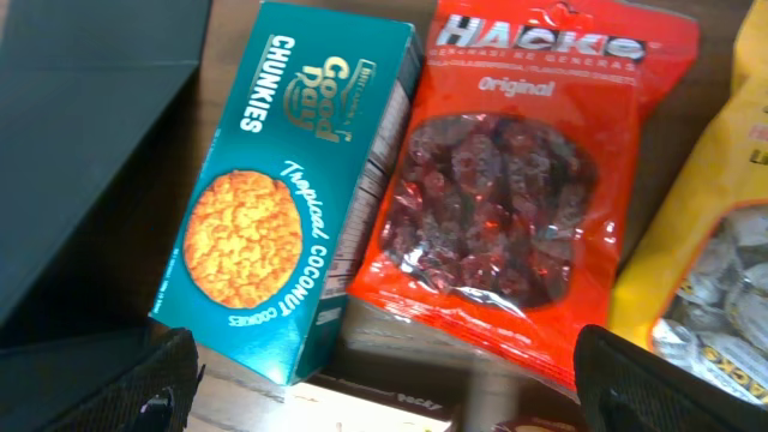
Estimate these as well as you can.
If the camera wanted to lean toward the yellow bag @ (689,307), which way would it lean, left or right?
right
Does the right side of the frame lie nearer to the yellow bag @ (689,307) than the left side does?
yes
